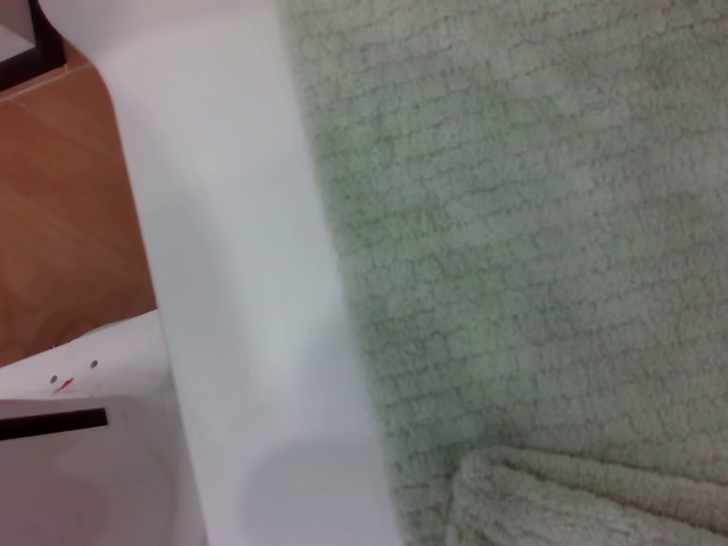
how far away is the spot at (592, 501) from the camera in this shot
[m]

0.199

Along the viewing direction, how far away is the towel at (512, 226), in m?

0.223

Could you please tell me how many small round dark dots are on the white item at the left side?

Two dots.

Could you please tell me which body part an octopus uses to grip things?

An octopus grips things with the suckers on its arms.

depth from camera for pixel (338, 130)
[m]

0.241

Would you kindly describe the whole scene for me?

A soft, greyish-green ribbed cloth fills most of the right side, with a bunched fold near the bottom. Next to it is a smooth white surface with a curved edge. Beyond that edge, a brownish-orange floor and some white and black items can be seen on the left.

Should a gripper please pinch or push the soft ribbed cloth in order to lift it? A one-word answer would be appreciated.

Pinch

